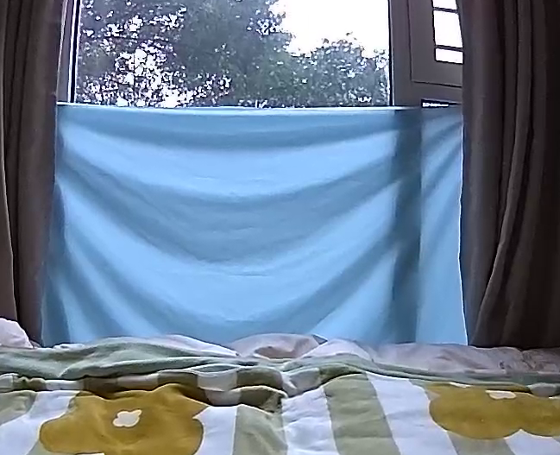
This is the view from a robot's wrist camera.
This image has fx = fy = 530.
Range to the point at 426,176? 1.341 m
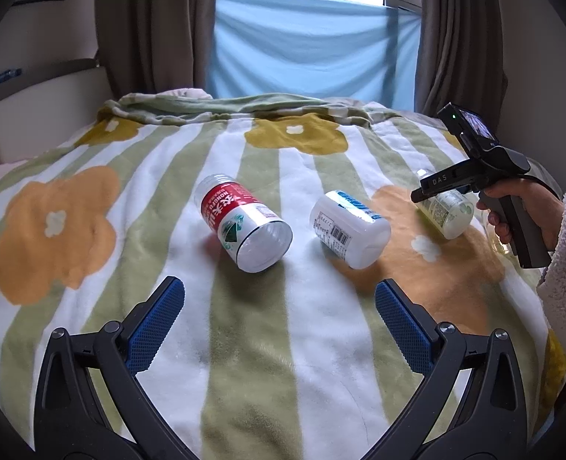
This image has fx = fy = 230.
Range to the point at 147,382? 0.129 m
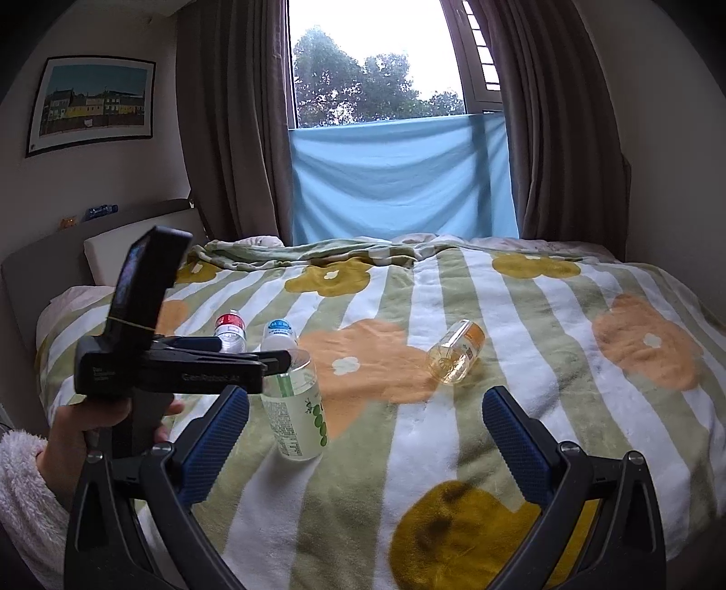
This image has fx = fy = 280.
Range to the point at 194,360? 0.138 m
